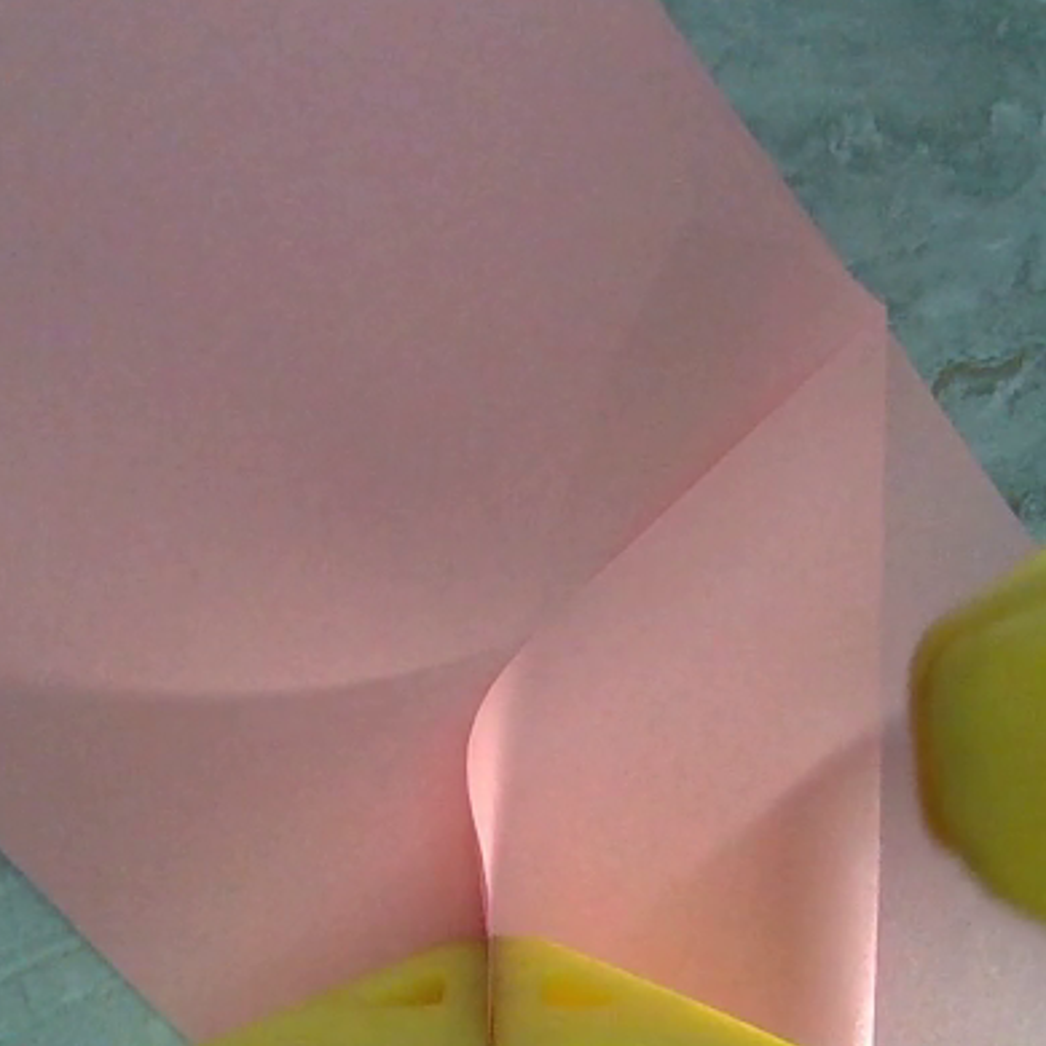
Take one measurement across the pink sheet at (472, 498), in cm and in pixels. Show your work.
Physical size ≈ 9.8 cm
Edge pixels: (58, 902), (787, 193)
Size in pixels = √((787 − 58)² + (902 − 193)²) = 1017 px
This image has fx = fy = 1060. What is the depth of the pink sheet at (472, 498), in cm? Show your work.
Distance = focal length × physical size / size in pixels = 1060 × 9.8 / 1017 = 10.2 cm
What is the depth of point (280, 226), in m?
0.09
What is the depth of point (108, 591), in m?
0.09
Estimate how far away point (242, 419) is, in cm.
9.1
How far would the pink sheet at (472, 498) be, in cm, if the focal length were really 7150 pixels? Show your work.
Distance = focal length × physical size / size in pixels = 7150 × 9.8 / 1017 = 68.9 cm
